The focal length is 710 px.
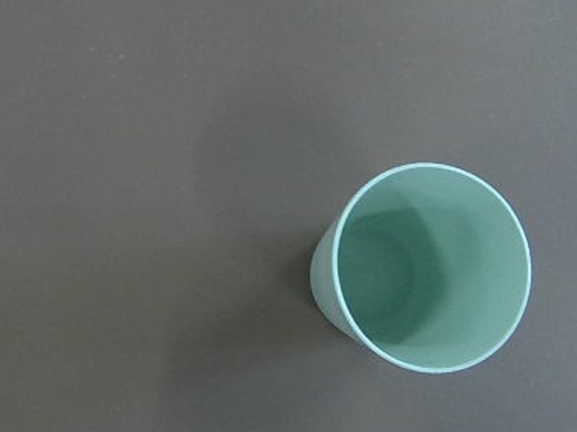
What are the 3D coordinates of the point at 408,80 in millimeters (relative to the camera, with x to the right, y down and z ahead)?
(60, -67, 357)

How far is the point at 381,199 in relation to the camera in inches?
12.16

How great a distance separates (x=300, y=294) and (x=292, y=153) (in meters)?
0.067

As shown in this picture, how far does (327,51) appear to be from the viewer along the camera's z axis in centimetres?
35.1

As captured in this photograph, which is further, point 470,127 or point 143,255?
point 470,127

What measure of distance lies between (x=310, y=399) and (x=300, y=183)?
0.101m

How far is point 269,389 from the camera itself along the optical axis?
1.062ft

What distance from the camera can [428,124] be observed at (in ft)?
1.168

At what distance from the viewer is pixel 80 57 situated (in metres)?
0.327

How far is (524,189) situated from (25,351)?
0.249 m

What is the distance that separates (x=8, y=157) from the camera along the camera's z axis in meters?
0.315

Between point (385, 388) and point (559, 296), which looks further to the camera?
point (559, 296)

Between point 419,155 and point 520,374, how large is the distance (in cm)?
11.7

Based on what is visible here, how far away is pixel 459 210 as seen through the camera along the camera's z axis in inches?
11.43

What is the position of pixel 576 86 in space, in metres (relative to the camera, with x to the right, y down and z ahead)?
(0.149, -0.067, 0.374)

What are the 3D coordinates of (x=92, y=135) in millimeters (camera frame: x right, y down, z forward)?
(-89, -37, 324)

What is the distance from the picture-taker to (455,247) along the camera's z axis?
0.309m

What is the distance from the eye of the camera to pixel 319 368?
32.9 cm

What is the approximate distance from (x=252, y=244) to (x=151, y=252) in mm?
47

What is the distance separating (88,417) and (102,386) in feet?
0.046

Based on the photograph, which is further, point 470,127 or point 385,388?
point 470,127
